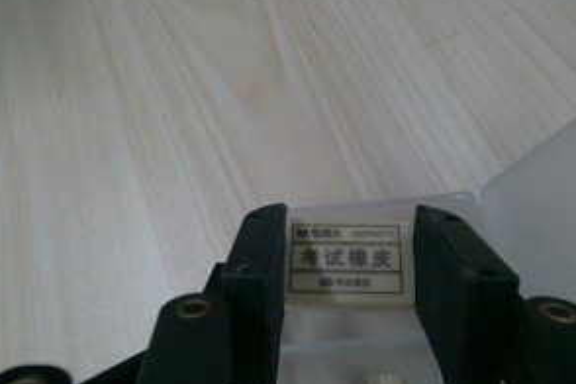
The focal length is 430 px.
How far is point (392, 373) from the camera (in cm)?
13.4
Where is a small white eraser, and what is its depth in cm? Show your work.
Pixel: (349, 257)
Edge pixels: (349, 220), (349, 306)
Size in pixels = 306 - 220 = 86 px
Physical size: about 1.8 cm
Distance from the camera = focal length * physical size / size in pixels = 430 * 1.8 / 86 = 9.0 cm
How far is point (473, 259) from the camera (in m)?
0.072
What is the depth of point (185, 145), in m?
0.171
